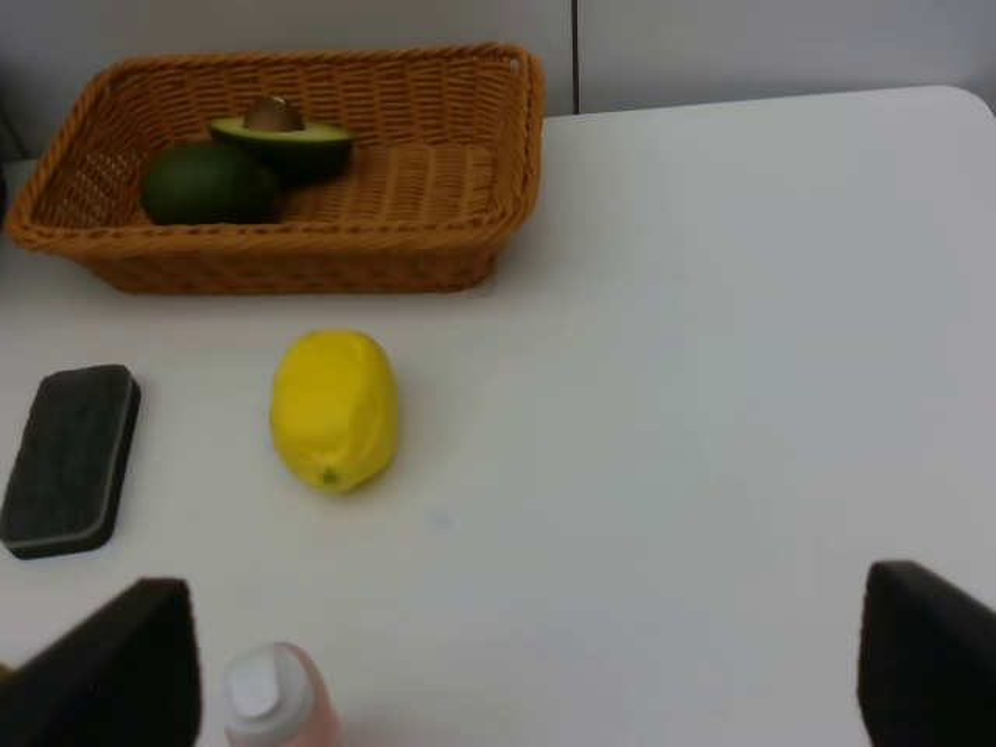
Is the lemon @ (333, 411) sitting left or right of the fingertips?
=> Left.
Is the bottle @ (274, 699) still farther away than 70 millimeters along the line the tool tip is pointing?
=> Yes.
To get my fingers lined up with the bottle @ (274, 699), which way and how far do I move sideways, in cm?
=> Left: 6.8 centimeters.
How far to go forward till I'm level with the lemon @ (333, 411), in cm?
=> 28.6 centimeters.
